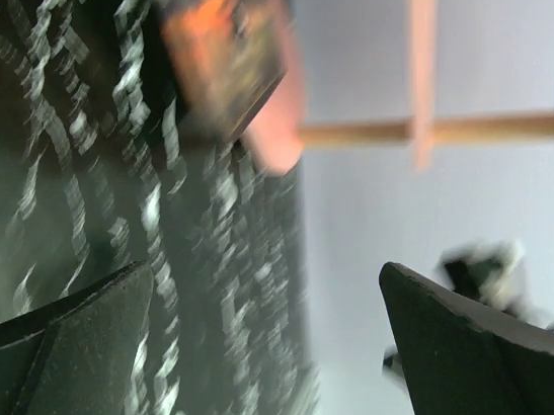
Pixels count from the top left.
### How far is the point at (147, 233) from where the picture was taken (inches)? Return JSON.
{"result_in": 11.5}

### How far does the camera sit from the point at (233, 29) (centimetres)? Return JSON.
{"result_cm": 31.3}

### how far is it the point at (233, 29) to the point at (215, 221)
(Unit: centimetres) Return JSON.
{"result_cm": 17.2}

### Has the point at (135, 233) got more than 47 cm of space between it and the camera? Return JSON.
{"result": false}

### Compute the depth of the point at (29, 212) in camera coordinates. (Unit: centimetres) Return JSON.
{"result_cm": 20.3}

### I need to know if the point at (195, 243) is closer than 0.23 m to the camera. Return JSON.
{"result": false}

